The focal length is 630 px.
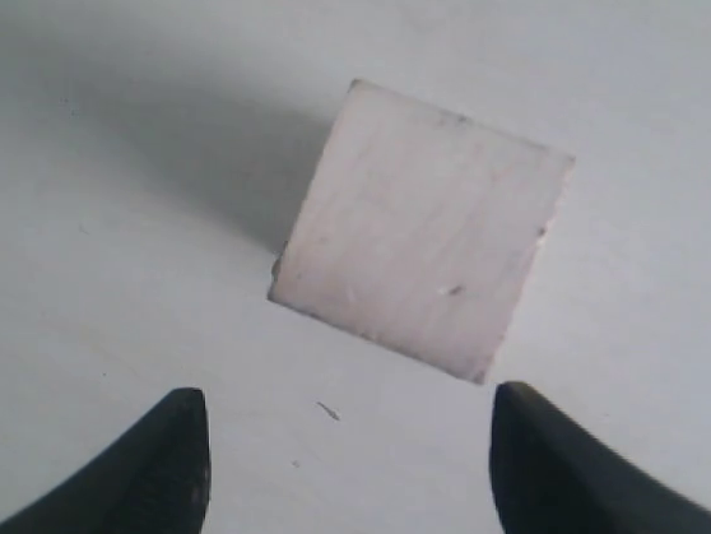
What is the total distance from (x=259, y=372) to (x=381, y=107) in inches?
10.07

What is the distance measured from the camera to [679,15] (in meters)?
0.321

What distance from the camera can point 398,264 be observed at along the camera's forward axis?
101 mm

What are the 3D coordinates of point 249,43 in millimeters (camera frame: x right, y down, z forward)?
(-56, -118, 331)

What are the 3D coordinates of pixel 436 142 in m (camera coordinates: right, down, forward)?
(0.013, -0.020, 0.099)

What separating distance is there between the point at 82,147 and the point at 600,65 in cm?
27.5

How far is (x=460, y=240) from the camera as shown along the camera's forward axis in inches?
3.94

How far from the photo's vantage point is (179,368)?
337mm

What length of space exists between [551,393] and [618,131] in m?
0.138

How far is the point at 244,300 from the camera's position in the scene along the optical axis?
335 millimetres

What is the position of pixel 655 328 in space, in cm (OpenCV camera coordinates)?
(15.2, 3.1, 32.5)

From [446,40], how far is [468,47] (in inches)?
0.47

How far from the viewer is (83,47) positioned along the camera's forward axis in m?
0.335

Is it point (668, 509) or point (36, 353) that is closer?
point (668, 509)

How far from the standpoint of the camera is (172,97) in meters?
0.334

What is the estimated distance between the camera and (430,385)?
0.331 metres

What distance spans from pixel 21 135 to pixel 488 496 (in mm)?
314

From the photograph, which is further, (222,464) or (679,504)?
(222,464)

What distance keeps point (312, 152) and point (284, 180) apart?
2.1cm

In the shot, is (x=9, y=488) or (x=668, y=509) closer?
(x=668, y=509)

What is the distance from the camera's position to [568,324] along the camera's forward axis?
0.327 m
